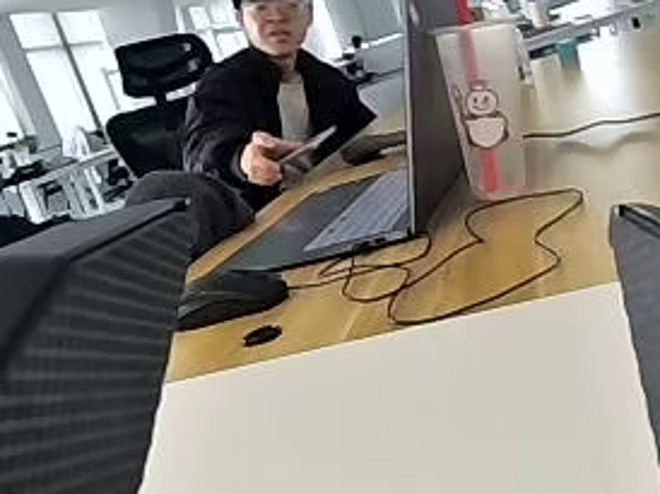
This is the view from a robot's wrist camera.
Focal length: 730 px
Need the farther of the point at (68,273) and the point at (299,290) from the camera.
A) the point at (68,273)
B) the point at (299,290)
Answer: B)
Tell me if the point at (304,304) is beyond 60 inches from the camera.
A) Yes
B) No
Answer: B)
From this vantage point, how far off is the point at (266,10)?
A) 6.1 inches
B) 56.2 inches
C) 26.8 inches
D) 12.8 inches
Answer: B)
the depth at the point at (30,439)?
A) 2.7 inches
B) 4.3 inches
Answer: A)
Which one is deeper in the image, the point at (66,314) or the point at (355,340)?
A) the point at (355,340)
B) the point at (66,314)
Answer: A)
What distance is there between the point at (355,340) and the point at (30,439)?
A) 25.1 inches
B) 12.0 inches
C) 8.3 inches
D) 17.3 inches
Answer: D)
